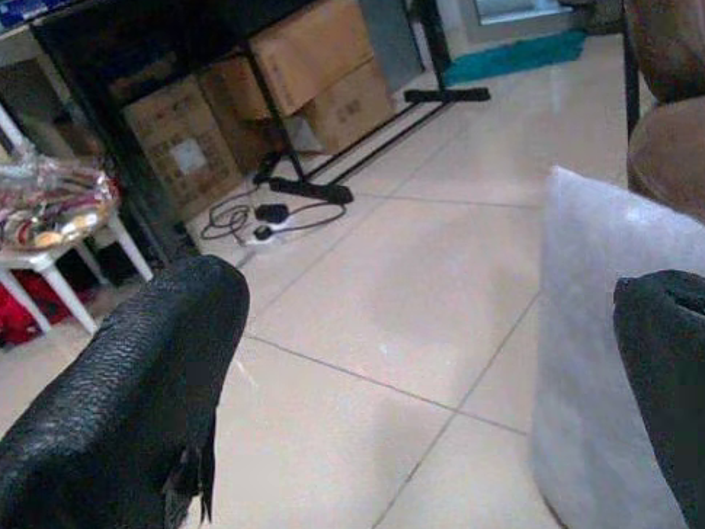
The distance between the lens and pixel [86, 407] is 6.2 centimetres.
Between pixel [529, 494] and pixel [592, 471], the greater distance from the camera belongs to pixel [529, 494].
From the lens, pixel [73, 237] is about 137.4 centimetres away.
